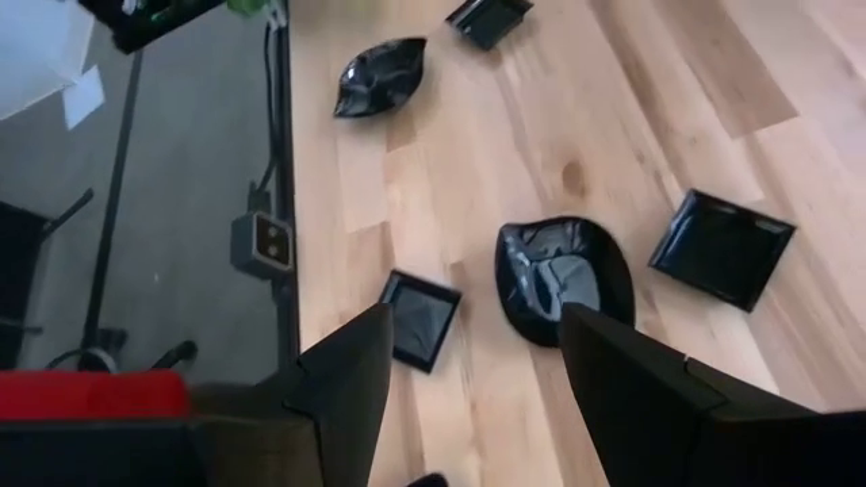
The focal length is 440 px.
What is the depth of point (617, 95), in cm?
35.1
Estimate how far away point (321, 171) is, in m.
0.430
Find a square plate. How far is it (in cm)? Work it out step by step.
Location: (720, 249)
Edges: (701, 290), (740, 207)
Size in the image = √((740 - 701)² + (290 - 207)²) = 92 px
Real size ≈ 6.0 cm
Depth = focal length × real size / size in the image = 440 × 6.0 / 92 = 28.7 cm
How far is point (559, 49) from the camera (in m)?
0.387
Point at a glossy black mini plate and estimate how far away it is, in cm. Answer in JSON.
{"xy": [485, 19], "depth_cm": 41.4}
